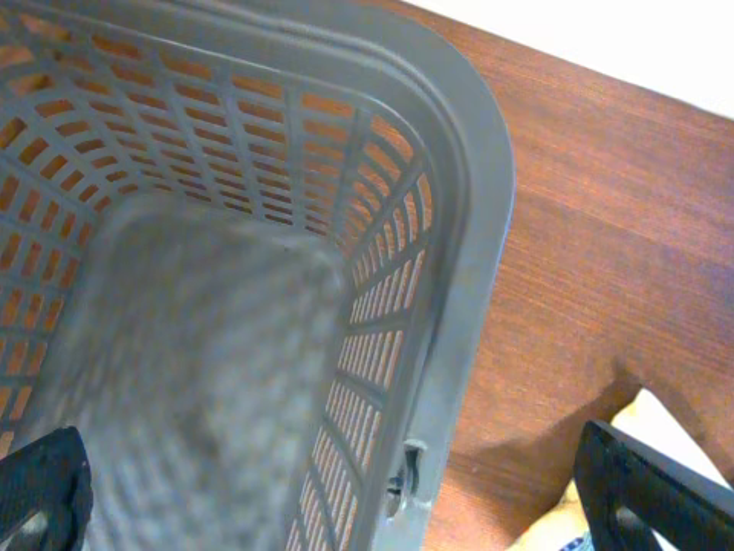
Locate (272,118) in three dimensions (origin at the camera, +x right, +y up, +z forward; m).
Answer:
(-0.053, 0.088, 0.277)

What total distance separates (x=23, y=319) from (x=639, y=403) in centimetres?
51.5

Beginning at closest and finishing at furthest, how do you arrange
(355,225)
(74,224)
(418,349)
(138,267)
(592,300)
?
(418,349)
(355,225)
(74,224)
(138,267)
(592,300)

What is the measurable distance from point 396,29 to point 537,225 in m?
0.340

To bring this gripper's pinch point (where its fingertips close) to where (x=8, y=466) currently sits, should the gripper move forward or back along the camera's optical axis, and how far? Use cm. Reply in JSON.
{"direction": "back", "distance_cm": 2.3}

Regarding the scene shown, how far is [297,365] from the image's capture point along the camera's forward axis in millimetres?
417

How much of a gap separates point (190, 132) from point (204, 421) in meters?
0.237

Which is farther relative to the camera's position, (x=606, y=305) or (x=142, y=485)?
(x=606, y=305)

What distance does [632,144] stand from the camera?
0.509 metres

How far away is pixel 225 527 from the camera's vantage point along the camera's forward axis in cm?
39.1

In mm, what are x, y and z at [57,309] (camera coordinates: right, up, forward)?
(-257, -29, 395)

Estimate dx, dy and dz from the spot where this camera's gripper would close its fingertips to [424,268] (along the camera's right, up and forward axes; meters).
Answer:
(0.028, 0.037, 0.095)

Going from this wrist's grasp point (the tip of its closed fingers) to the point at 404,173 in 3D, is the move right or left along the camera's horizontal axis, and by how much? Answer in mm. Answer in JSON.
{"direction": "right", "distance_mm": 24}

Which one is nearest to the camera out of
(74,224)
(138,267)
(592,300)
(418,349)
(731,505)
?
(731,505)

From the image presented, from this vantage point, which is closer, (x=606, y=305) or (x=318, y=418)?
(x=318, y=418)

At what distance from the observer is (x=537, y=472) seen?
17.63 inches

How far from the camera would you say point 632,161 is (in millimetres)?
506

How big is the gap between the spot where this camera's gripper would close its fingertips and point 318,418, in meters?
0.328

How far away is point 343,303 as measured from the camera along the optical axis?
425mm

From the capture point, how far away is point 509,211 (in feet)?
0.591

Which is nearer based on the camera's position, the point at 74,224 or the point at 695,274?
the point at 74,224

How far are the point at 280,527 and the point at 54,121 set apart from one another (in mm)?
343

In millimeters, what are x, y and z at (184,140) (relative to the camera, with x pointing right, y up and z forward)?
(-118, 87, 314)

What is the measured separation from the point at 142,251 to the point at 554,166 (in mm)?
396

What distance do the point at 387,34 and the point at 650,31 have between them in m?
0.387

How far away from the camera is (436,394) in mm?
169

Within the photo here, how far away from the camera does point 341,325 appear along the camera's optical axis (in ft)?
1.387
